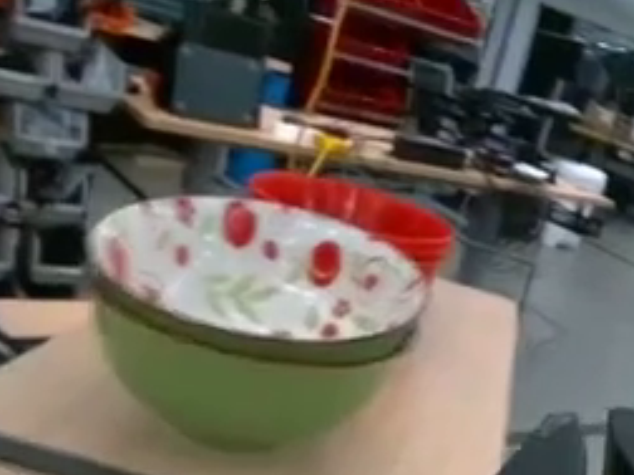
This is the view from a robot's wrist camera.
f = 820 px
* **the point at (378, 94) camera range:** 472.5 cm.
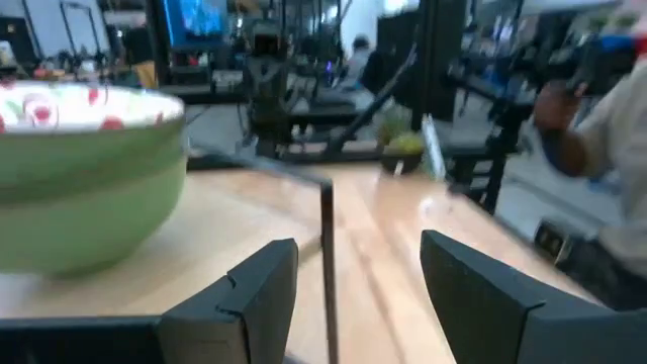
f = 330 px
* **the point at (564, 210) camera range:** 230.8 cm.
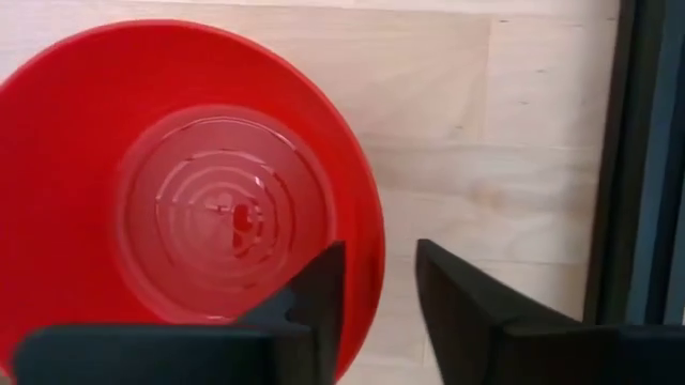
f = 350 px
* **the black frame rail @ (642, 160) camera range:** 11.5 cm.
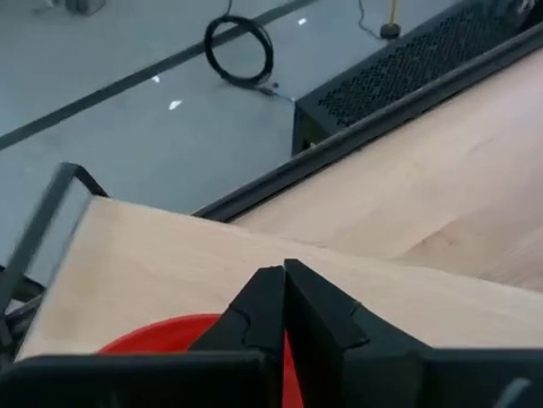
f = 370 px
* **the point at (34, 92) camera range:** 154.3 cm.
